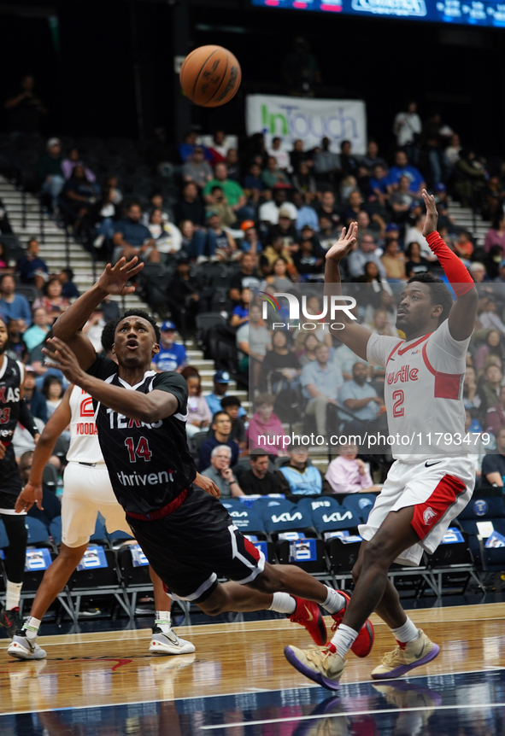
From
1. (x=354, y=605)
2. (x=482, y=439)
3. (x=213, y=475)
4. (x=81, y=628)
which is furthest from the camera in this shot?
(x=482, y=439)

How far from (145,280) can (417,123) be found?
910 cm

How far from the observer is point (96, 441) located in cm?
632

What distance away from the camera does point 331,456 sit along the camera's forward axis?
1202cm

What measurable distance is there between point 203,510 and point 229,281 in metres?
9.72

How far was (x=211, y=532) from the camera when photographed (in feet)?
15.6

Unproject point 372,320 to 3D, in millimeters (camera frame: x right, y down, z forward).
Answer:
(1621, -638, 13078)

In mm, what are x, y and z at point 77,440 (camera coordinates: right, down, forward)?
(-1152, 475, 6391)

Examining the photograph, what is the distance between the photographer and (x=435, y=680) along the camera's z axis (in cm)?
499

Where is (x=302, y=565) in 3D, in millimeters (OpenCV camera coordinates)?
(458, 1798, 8836)

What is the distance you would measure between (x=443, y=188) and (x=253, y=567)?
626 inches

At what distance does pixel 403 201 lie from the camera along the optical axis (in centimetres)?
1772

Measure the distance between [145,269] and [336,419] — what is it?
158 inches

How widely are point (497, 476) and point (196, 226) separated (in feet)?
22.7

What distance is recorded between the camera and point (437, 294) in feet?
17.4

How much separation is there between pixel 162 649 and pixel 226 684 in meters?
1.15

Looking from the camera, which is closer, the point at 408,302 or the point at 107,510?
the point at 408,302

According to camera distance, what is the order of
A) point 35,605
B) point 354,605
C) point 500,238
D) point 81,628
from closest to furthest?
point 354,605, point 35,605, point 81,628, point 500,238

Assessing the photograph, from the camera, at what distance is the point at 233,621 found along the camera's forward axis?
7.95 metres

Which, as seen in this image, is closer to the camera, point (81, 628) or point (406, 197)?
point (81, 628)

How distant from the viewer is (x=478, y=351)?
12922 mm

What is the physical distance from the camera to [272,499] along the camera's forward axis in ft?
30.6

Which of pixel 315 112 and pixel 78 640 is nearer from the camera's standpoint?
pixel 78 640
